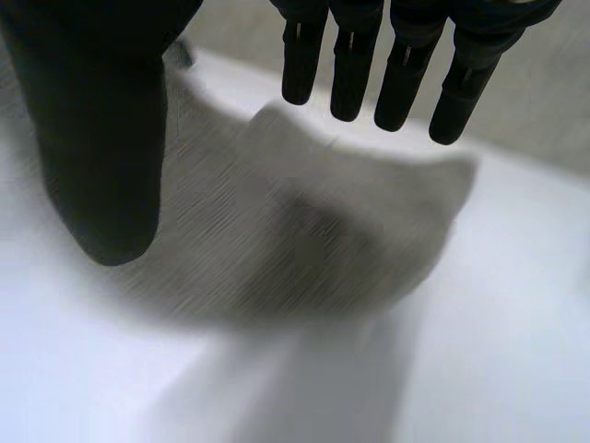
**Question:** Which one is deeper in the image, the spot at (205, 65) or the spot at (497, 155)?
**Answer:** The spot at (205, 65).

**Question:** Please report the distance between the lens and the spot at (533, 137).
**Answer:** 601 mm.

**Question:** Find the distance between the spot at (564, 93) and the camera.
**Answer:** 557 mm.

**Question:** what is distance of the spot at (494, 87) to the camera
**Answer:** 599 mm.

